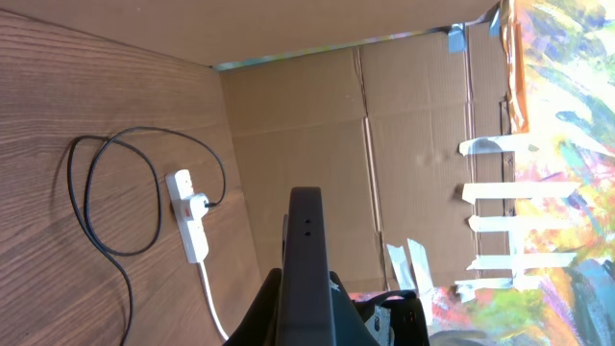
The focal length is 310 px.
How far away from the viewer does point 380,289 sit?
1072 millimetres

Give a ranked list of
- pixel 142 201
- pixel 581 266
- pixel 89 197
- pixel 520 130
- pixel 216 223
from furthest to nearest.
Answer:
pixel 581 266
pixel 520 130
pixel 216 223
pixel 142 201
pixel 89 197

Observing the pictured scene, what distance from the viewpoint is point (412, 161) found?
975 mm

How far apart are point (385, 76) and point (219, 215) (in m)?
0.634

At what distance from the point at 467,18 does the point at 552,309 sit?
97.2 cm

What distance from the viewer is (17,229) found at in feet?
1.175

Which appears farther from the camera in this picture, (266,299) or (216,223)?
(216,223)

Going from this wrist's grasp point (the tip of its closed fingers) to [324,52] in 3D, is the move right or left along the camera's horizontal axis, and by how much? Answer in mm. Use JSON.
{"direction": "right", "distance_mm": 49}

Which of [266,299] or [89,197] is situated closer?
[266,299]

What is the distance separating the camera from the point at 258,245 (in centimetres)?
111.0

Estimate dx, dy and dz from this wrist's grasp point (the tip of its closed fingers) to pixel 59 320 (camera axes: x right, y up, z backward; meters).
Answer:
(-0.315, -0.152, -0.296)

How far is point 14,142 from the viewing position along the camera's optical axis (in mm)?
368

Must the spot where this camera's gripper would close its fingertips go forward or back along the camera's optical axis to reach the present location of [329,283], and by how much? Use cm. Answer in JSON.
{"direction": "back", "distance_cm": 1.9}

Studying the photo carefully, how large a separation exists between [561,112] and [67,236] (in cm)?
120.4

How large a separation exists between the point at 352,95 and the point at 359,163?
0.697 feet

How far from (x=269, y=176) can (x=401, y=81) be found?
0.510 m

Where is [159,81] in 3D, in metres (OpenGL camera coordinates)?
(-0.323, 0.201, -0.675)

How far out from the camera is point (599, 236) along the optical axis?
3.173 feet

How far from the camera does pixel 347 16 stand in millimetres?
648

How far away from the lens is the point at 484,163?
0.959 m

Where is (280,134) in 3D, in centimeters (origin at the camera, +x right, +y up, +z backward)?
(-9.1, 12.7, -100.7)

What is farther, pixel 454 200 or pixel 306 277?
pixel 454 200

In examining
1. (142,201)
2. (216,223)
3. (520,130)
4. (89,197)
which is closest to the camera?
(89,197)

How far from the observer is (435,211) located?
3.278 feet

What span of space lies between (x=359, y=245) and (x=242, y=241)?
387 mm

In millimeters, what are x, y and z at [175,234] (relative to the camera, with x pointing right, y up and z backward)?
(-281, -130, -657)

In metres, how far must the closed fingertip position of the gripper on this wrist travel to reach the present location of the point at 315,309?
0.027
